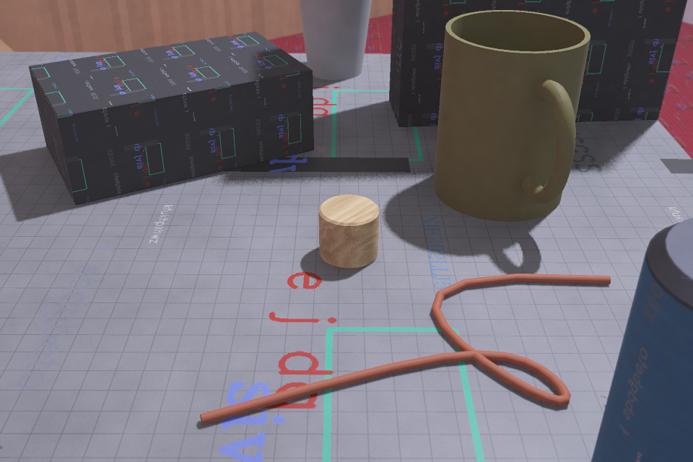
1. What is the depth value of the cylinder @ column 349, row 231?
0.408m
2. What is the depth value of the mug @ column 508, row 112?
0.430m
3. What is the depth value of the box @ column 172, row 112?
0.482m
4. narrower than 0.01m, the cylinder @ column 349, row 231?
No
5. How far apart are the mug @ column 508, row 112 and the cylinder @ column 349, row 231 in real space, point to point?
0.115m
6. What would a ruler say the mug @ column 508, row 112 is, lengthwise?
0.136m
